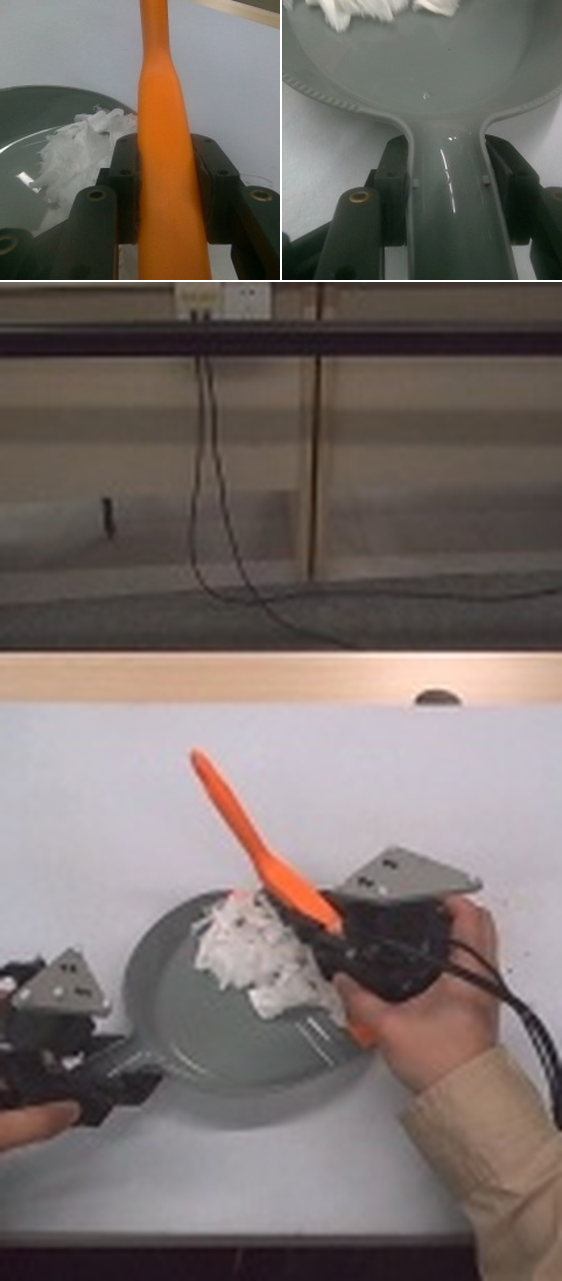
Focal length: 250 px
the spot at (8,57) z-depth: 26.5 cm
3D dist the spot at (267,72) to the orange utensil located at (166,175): 21.4 cm
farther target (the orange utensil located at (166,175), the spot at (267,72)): The spot at (267,72)
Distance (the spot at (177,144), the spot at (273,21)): 36.6 cm
